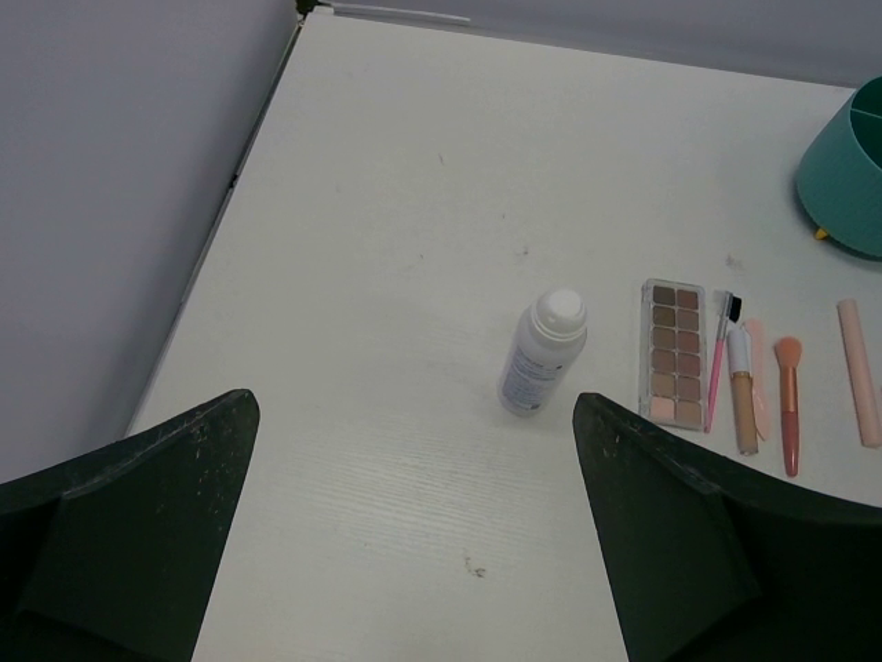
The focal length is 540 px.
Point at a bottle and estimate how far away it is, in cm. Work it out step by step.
Position in the image: (545, 352)
Endpoints: (513, 342), (572, 361)
Size in pixels = √((572 − 513)² + (361 − 342)²) = 62 px
Actual size ≈ 3.7 cm
Distance = focal length × actual size / size in pixels = 540 × 3.7 / 62 = 32.2 cm
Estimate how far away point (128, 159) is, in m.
0.422
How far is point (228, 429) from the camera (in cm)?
13.0
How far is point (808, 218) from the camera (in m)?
0.513
